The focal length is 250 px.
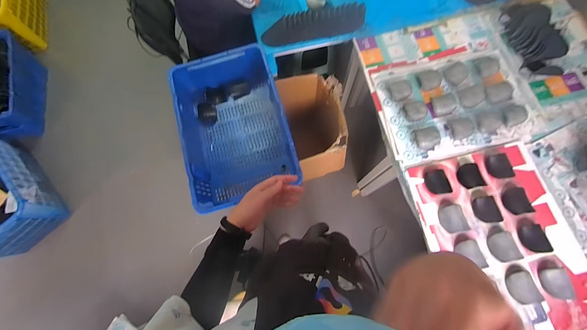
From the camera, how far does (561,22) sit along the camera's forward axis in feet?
3.821

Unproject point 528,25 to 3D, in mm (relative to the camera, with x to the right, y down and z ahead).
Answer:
(1027, -612, 1088)

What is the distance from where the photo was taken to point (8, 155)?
1627 mm

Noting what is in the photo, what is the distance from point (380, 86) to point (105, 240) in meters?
2.044

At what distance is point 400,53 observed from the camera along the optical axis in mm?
1125

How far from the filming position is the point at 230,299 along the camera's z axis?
529 millimetres

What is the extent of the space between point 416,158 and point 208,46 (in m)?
1.386

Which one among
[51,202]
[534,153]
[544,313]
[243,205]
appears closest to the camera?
[243,205]

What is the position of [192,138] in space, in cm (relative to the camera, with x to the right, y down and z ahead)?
(-47.3, -12.6, 116.8)

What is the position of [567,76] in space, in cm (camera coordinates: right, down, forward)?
(125.0, -40.5, 113.5)

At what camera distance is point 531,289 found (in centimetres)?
85.6

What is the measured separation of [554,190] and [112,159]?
7.707ft

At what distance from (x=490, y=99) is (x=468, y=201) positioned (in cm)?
45.8

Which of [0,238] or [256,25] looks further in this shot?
[0,238]

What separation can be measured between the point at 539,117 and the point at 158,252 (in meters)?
2.411

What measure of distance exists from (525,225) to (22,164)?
110.56 inches

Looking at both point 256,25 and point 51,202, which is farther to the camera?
point 51,202

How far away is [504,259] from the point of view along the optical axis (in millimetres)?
864

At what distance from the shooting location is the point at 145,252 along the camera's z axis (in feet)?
6.175

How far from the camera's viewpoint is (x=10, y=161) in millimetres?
1599

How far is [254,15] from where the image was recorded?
3.805ft

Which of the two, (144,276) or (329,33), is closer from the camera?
(329,33)

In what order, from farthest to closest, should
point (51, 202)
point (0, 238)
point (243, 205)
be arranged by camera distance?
point (51, 202) > point (0, 238) > point (243, 205)
